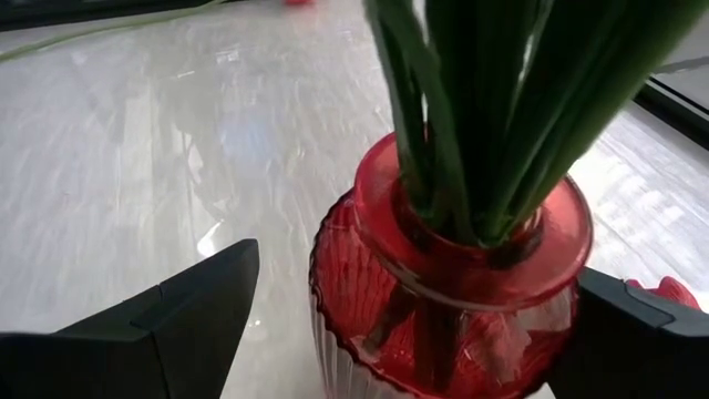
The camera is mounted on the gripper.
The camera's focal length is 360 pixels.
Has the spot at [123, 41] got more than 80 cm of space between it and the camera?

No.

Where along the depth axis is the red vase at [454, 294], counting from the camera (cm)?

6.0 cm.

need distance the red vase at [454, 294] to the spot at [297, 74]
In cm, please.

30.1 cm.

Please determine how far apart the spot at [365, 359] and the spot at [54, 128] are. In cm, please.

31.4 cm.

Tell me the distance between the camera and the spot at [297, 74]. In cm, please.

32.4 cm.

